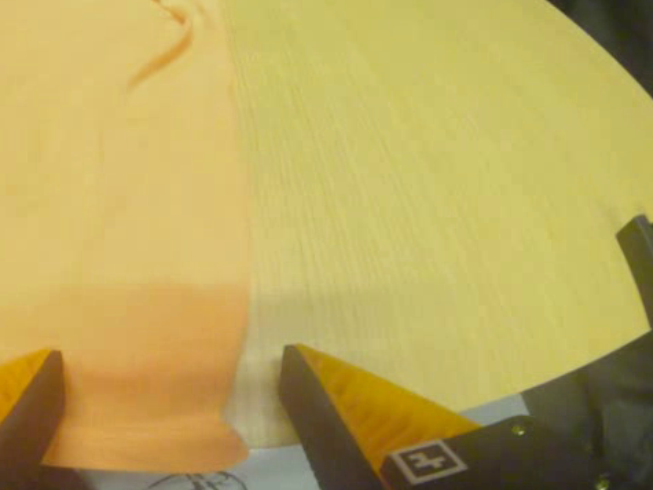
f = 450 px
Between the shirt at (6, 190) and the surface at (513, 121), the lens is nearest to the shirt at (6, 190).
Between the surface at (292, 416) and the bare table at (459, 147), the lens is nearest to the surface at (292, 416).
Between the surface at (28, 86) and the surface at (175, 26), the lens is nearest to the surface at (28, 86).
